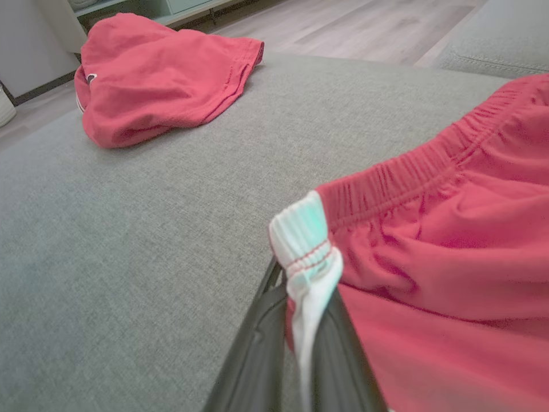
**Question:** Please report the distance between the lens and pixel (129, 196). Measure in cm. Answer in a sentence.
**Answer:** Pixel (129, 196) appears at a camera distance of 20.1cm.

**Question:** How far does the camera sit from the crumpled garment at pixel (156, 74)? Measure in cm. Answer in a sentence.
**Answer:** The distance between the lens and the crumpled garment at pixel (156, 74) is 29.3cm.

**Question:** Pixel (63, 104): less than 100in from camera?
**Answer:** Yes.

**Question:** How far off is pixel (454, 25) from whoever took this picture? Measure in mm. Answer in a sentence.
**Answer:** Looking through the camera, pixel (454, 25) is about 1461mm away.

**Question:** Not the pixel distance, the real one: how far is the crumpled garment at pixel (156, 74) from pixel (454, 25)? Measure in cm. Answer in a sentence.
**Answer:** As the crow flies, the crumpled garment at pixel (156, 74) to pixel (454, 25) is 177.5cm.

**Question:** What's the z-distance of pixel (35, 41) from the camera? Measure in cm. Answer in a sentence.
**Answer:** The distance between the lens and pixel (35, 41) is 167.9cm.

